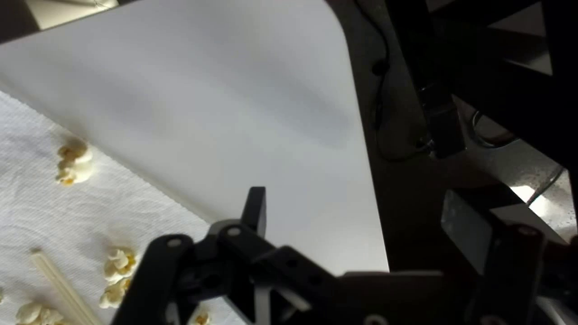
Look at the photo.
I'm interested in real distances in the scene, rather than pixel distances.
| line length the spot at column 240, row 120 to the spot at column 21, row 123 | 5 inches |
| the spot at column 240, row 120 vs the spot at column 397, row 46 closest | The spot at column 240, row 120 |
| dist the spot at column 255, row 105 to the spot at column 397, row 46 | 30 inches |
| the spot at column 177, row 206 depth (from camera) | 8 inches |
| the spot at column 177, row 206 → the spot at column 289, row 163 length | 3 inches |
